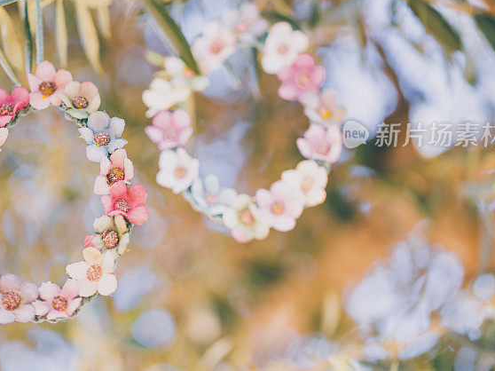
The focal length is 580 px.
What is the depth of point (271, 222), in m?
0.196
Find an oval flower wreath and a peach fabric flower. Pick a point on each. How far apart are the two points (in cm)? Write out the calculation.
Oval flower wreath: at (105, 185), depth ≈ 16.5 cm
Peach fabric flower: at (94, 273), depth ≈ 16.4 cm
Difference in the image plane ≈ 2.5 cm
Depth difference = 16.5 − 16.4 = 0.1 cm
Straight-line distance = √(difference in the image plane² + depth difference²) = √(2.5² + 0.1²) = 2.5 cm
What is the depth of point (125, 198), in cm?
16.6
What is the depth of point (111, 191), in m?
0.165
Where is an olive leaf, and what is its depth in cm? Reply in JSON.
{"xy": [169, 31], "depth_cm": 20.0}
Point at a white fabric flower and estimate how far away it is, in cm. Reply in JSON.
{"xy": [12, 300], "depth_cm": 16.3}
